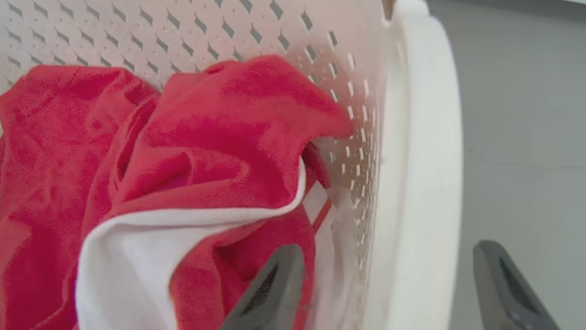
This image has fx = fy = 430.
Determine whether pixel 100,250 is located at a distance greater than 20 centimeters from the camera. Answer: No
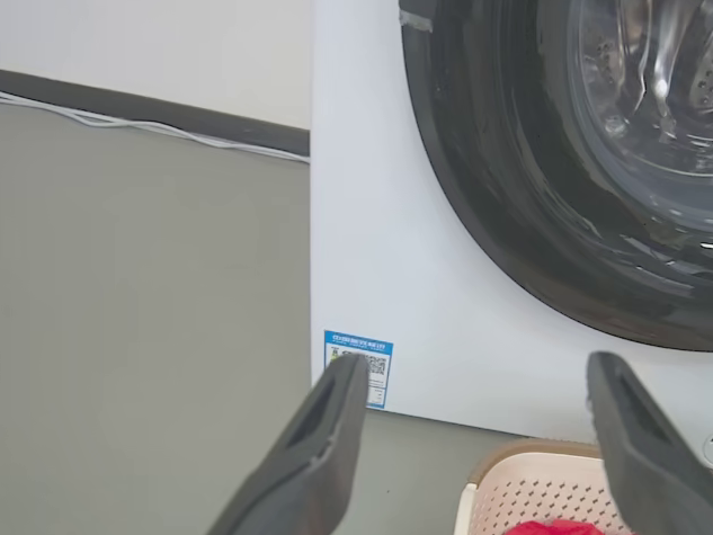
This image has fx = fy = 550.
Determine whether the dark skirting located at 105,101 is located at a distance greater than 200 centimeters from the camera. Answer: No
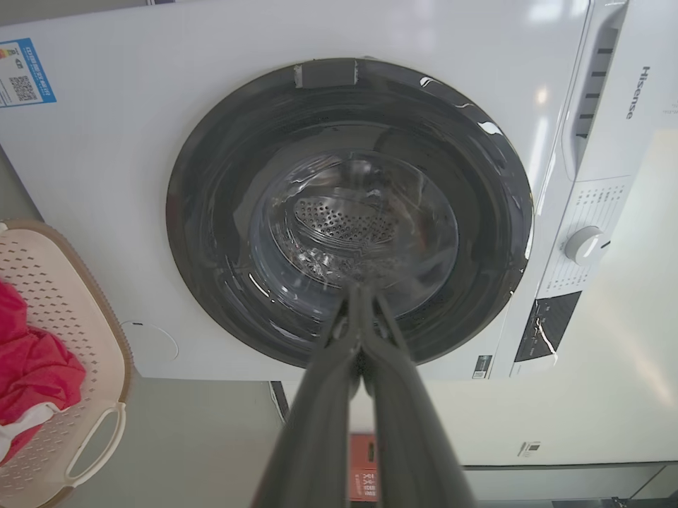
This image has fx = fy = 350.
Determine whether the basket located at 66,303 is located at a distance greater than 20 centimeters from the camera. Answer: Yes
